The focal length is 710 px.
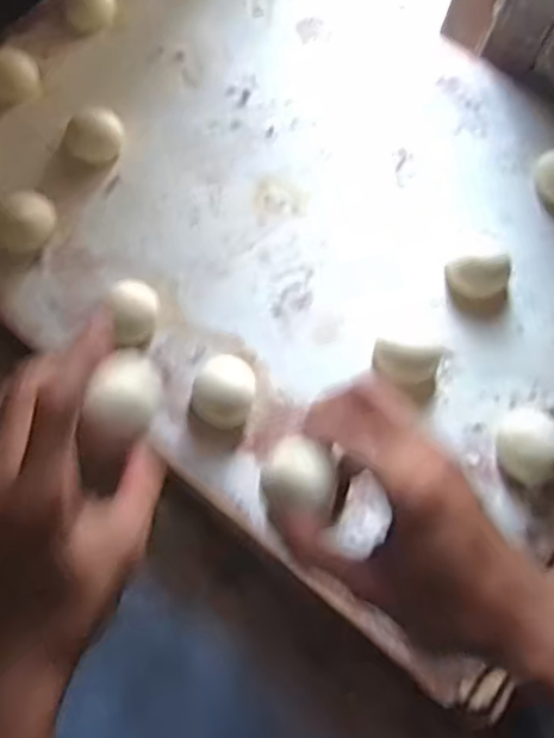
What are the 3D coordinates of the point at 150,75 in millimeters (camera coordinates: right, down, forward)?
(-108, -251, 562)

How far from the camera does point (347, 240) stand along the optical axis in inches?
20.83

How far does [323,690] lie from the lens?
526 millimetres

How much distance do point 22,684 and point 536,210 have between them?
0.459 metres

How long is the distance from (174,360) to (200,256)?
0.269 feet

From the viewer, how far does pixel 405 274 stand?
52.4cm

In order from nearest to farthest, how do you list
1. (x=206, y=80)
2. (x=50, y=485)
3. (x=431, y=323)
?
(x=50, y=485) < (x=431, y=323) < (x=206, y=80)

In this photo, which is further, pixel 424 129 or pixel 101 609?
pixel 424 129

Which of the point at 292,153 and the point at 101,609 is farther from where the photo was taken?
the point at 292,153

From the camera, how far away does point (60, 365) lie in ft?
0.996

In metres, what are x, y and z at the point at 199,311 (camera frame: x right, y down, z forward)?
(-0.058, -0.046, 0.515)

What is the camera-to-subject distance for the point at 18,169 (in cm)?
53.9

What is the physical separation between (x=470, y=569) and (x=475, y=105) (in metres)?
0.398

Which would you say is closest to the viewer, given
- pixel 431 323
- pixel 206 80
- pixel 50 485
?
pixel 50 485

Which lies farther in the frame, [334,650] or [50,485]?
[334,650]

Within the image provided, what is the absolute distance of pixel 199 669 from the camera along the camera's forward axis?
52.5 centimetres

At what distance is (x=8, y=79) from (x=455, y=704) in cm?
55.2

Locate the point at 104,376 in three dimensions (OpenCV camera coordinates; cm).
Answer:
(-8.8, 0.1, 35.8)

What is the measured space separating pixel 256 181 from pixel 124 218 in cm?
10.7

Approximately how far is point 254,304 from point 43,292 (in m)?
0.156

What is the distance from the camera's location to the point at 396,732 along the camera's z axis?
521 mm

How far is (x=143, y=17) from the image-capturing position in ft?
1.884

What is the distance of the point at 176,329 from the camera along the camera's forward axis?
0.512m
